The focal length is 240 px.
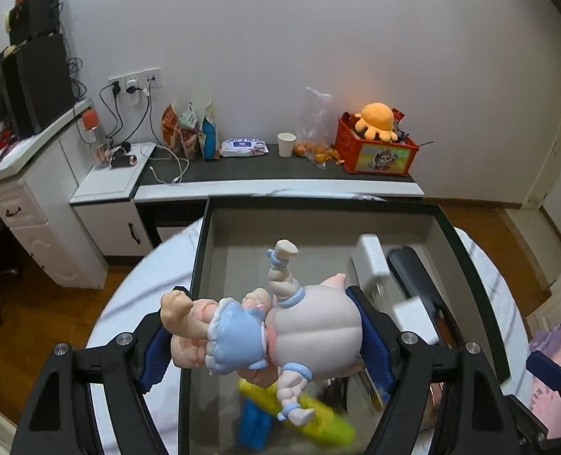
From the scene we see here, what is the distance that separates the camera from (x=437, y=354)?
6.5 centimetres

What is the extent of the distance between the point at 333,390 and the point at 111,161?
41.43 inches

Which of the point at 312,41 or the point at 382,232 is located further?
the point at 312,41

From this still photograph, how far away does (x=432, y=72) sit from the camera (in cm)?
83.9

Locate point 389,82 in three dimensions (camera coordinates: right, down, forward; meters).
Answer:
(0.515, -0.663, 0.889)

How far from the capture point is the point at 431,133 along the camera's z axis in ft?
3.614

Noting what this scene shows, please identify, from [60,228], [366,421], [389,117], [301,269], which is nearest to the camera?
[366,421]

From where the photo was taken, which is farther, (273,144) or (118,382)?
(273,144)

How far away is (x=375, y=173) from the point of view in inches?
38.91

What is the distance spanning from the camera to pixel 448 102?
96.1cm

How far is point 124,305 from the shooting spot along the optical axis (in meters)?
0.200

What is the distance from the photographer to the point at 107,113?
2.599ft

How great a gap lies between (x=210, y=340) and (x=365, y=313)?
60mm

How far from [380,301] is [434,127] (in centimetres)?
131.2

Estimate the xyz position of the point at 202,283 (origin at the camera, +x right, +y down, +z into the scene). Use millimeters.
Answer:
(-66, 48, 193)

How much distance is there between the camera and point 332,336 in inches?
3.14

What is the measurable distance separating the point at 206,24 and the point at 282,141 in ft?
1.934
